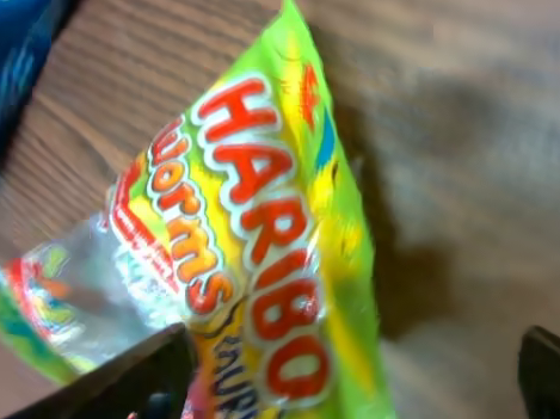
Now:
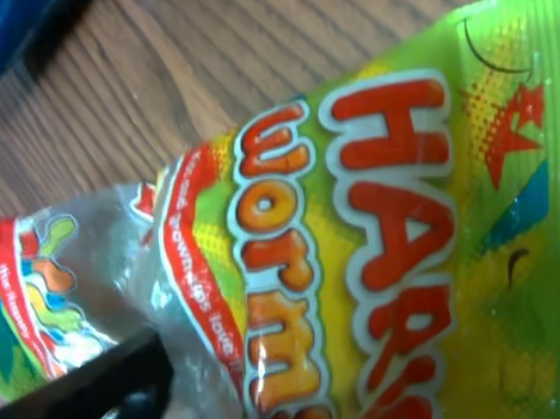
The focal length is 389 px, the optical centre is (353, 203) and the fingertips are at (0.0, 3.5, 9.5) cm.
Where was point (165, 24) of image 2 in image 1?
[77, 111]
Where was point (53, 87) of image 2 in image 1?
[14, 176]
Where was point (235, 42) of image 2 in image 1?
[127, 110]
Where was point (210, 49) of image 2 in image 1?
[112, 119]
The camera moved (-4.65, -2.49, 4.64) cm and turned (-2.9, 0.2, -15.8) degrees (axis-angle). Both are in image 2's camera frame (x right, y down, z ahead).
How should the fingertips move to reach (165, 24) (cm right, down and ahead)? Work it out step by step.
Same point in image 1: (77, 111)
Lens distortion: small
Corrected for the turn = (77, 111) rotated by (2.9, -0.2, 15.8) degrees = (109, 16)
Parallax in x = 109 - 165 = -56 px
Pixels from centre = 109 - 353 = -244 px
Depth = (focal length * move right - pixels from centre * move ahead) / parallax = (389 * (-4.65) - (-244) * 4.64) / (-56) = (-1808.85 - (-1132.16)) / (-56) = -676.69 / (-56) = 12.1 cm
Right of the camera = (x - centre x) * depth / focal length = (165 - 353) * 12.1 / 389 = -5.8 cm
Down from the camera = (y - centre y) * depth / focal length = (24 - 203) * 12.1 / 389 = -5.6 cm
From the fingertips = (right, down, depth) - fingertips = (-5.8, -5.6, 12.1) - (0.0, 3.5, 9.5) = (-5.8, -9.1, 2.6) cm
Would closing now pinch that exact spot? no
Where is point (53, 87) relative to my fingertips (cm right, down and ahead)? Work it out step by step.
Same point in image 1: (14, 176)
Lens distortion: small
Corrected for the turn = (14, 176) rotated by (2.9, -0.2, 15.8) degrees = (31, 63)
Parallax in y = 63 - 87 = -24 px
Pixels from centre = 63 - 203 = -140 px
Depth = (focal length * move down - pixels from centre * move ahead) / parallax = (389 * (-2.49) - (-140) * 4.64) / (-24) = (-968.61 - (-649.6)) / (-24) = -319.01 / (-24) = 13.3 cm
Right of the camera = (x - centre x) * depth / focal length = (53 - 353) * 13.3 / 389 = -10.3 cm
Down from the camera = (y - centre y) * depth / focal length = (87 - 203) * 13.3 / 389 = -4.0 cm
From the fingertips = (right, down, depth) - fingertips = (-10.3, -4.0, 13.3) - (0.0, 3.5, 9.5) = (-10.3, -7.5, 3.8) cm
Would closing now pinch that exact spot? no
